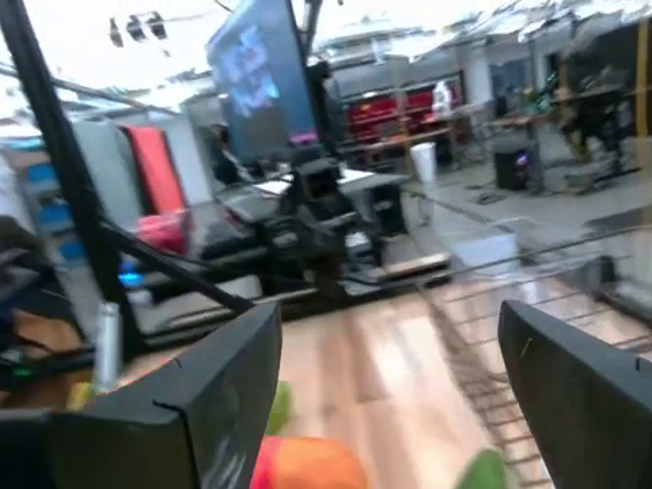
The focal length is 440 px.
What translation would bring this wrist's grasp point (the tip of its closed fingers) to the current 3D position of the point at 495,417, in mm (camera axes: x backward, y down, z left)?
(-311, 150, -149)

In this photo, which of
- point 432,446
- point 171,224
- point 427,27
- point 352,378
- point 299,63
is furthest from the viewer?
point 427,27

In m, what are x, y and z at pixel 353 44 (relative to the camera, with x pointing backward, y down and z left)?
(-5.350, -2.433, -0.343)

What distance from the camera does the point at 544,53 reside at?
17.364ft

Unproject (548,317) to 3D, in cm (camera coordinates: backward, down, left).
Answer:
(-9.1, 1.5, -4.7)

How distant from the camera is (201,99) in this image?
493.8 centimetres

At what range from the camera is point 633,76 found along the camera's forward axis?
15.469 feet

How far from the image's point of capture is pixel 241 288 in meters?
1.067

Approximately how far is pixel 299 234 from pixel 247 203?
2.562 ft

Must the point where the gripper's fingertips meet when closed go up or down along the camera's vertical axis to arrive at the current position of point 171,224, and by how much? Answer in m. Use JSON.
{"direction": "up", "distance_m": 0.077}

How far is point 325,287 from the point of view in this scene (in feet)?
2.570

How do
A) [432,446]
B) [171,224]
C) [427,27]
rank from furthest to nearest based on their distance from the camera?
[427,27] → [171,224] → [432,446]

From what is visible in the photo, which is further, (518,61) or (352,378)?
(518,61)

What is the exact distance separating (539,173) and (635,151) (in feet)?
5.624

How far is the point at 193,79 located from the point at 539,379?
5.508m

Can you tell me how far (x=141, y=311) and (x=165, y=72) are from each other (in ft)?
15.270

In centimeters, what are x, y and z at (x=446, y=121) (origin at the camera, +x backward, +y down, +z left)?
(-548.3, -154.4, -151.4)

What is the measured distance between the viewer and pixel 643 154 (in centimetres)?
504.1

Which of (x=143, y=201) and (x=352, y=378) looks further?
(x=143, y=201)

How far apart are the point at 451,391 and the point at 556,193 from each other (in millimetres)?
4536

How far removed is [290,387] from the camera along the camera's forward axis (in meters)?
0.561

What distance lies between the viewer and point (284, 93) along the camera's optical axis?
1.129m

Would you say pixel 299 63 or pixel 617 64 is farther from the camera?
pixel 617 64

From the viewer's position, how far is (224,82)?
149.1 centimetres

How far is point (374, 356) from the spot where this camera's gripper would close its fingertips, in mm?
503

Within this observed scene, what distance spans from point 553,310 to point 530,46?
227.53 inches

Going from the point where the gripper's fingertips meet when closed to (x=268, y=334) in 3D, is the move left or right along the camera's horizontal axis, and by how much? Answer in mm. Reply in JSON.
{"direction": "left", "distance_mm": 28}
